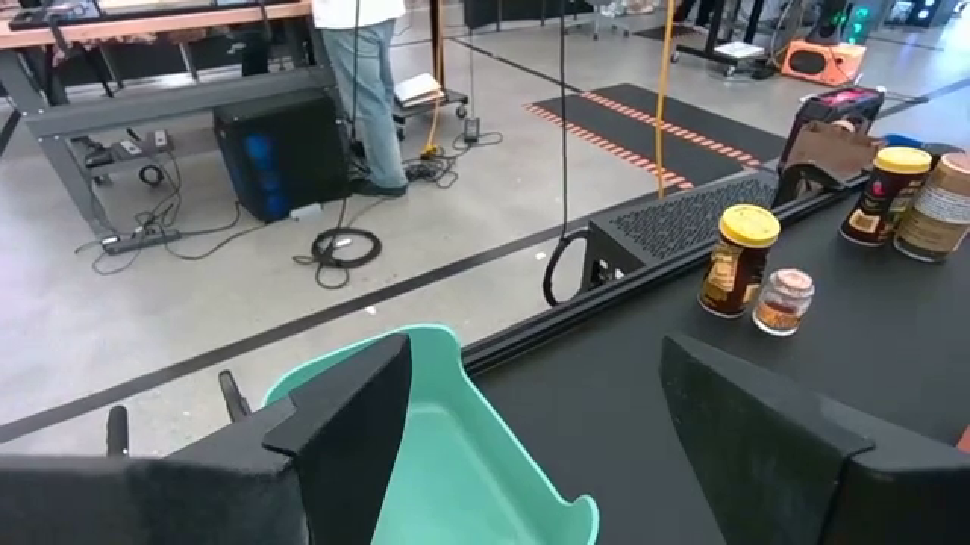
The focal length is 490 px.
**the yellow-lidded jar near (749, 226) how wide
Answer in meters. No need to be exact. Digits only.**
0.05

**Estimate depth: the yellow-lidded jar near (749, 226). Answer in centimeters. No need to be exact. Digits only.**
45

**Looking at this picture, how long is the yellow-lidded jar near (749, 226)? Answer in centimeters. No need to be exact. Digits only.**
11

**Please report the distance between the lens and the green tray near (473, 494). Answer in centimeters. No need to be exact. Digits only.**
35

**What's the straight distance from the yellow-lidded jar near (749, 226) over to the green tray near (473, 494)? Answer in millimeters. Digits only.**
335

